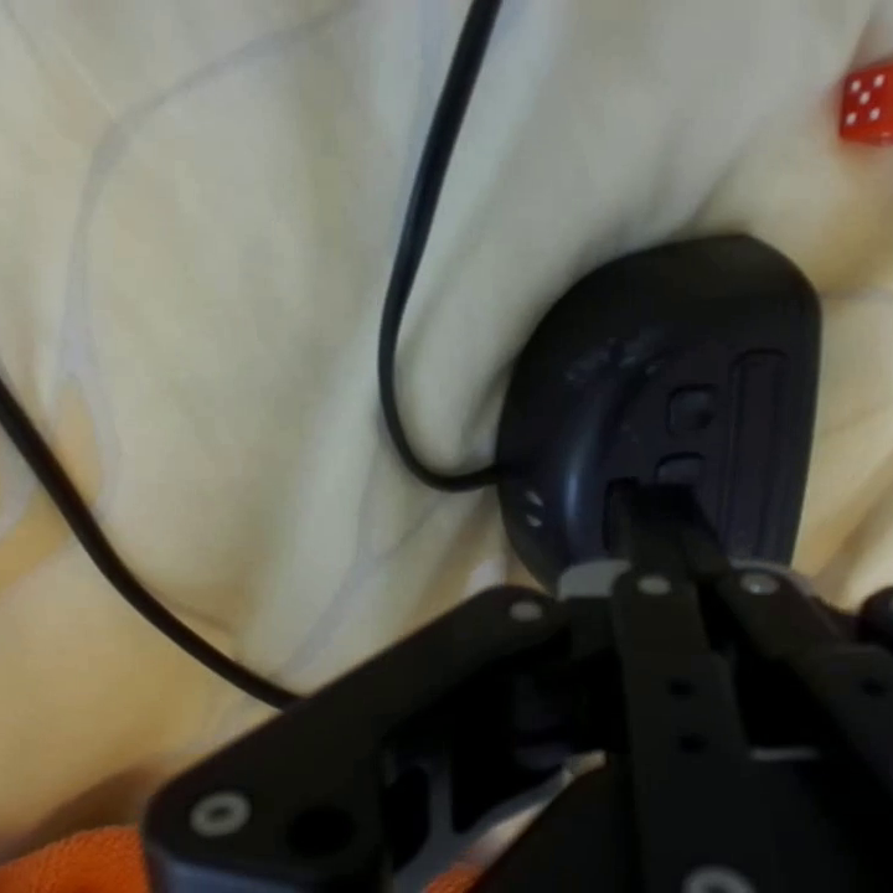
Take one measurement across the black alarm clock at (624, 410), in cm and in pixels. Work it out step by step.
Physical span: about 7.0 cm
Edge pixels: (500, 422), (816, 394)
Apparent span = sqrt((816 - 500)^2 + (422 - 394)^2) = 317 px
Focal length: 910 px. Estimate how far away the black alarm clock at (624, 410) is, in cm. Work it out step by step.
Depth = focal length * physical span / apparent span = 910 * 7.0 / 317 = 20.1 cm
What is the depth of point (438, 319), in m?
0.201
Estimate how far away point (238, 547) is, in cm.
21.2
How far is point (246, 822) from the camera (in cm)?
8.4
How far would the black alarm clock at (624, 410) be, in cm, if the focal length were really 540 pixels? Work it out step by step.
Depth = focal length * physical span / apparent span = 540 * 7.0 / 317 = 11.9 cm
